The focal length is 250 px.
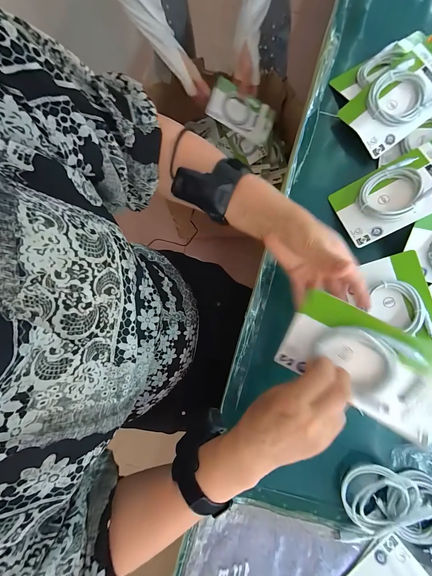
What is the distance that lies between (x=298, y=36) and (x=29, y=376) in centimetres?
190.6

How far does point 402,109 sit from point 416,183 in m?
0.132

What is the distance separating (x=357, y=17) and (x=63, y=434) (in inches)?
28.86

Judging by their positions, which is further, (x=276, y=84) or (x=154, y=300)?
(x=276, y=84)

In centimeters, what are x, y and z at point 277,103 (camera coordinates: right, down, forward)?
(22.0, -62.3, 88.7)

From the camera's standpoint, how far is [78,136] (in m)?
0.234

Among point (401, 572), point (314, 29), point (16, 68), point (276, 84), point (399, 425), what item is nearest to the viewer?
point (16, 68)

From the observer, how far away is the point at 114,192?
0.300 m

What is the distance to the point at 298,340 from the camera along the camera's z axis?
0.911 ft

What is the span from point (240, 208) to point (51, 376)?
240mm

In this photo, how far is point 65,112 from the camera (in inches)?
8.70

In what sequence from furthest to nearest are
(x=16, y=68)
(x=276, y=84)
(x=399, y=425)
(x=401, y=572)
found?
(x=276, y=84)
(x=401, y=572)
(x=399, y=425)
(x=16, y=68)

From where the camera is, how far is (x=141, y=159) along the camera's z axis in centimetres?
29.7

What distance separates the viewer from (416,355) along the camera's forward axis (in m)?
0.217

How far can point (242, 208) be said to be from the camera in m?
0.293

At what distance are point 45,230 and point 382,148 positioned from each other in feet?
1.511

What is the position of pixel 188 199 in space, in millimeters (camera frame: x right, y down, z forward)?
(-27, -97, 296)

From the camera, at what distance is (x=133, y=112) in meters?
0.284

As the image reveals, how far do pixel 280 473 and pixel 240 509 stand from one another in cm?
6.9

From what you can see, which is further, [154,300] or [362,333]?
[154,300]

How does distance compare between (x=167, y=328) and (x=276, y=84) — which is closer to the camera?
(x=167, y=328)

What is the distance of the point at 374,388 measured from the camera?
0.777ft

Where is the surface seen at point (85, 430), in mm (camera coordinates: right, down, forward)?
(-102, 115, 206)
